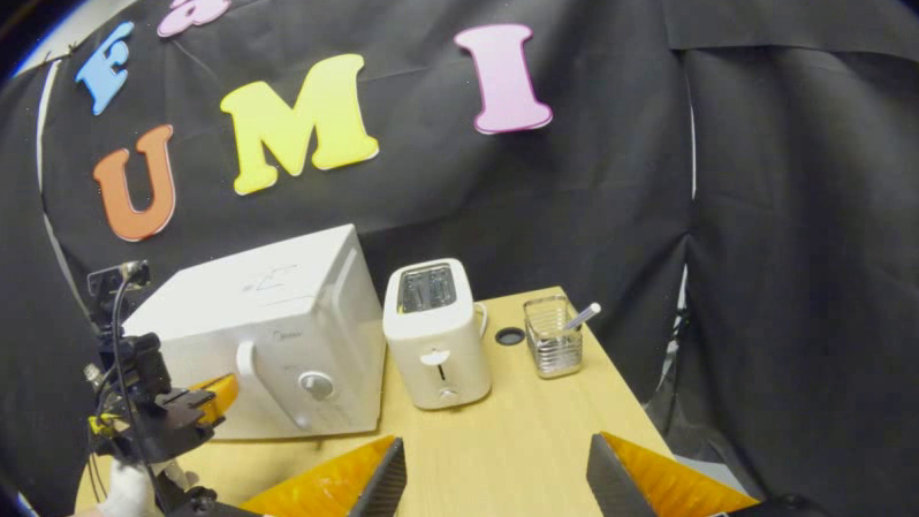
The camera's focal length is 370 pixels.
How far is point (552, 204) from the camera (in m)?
0.795
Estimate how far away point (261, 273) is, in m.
0.470
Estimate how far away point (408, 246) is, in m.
0.815
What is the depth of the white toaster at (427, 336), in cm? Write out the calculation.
Real size ≈ 12.8 cm
Edges: (389, 344), (485, 325)
Apparent size = sqrt((485 - 389)^2 + (344 - 325)^2) = 98 px
Depth = focal length * real size / apparent size = 370 * 12.8 / 98 = 48.3 cm
